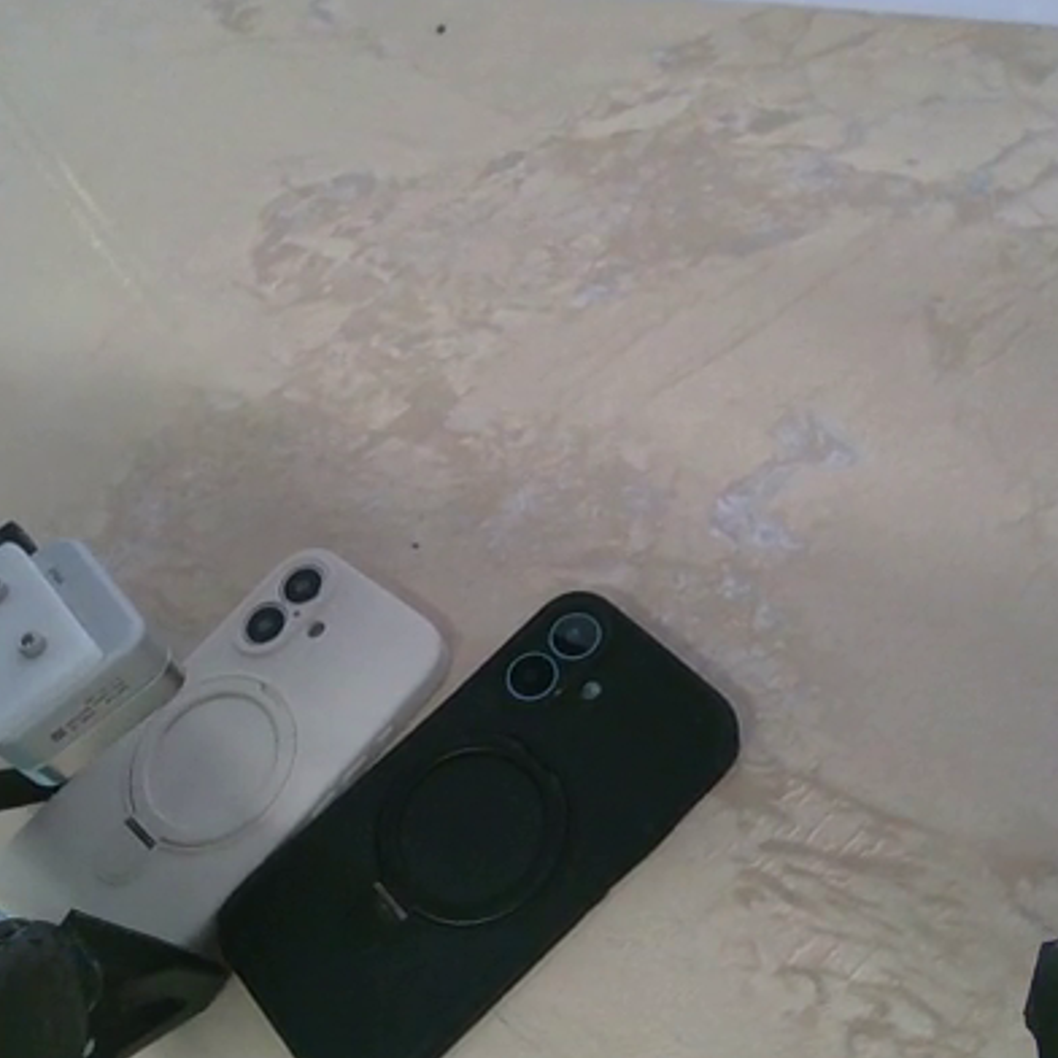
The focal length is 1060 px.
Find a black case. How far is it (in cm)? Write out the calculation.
Position in the image: (465, 854)
Endpoints: (278, 1031), (667, 653)
Span in the image = √((667 - 278)² + (1031 - 653)²) = 542 px
True span ≈ 14.9 cm
Depth = focal length · true span / span in the image = 1060 · 14.9 / 542 = 29.1 cm
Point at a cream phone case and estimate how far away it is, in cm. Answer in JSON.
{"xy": [309, 678], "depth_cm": 33.4}
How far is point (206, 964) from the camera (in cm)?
28.7
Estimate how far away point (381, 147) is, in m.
0.49
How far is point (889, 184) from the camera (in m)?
0.40
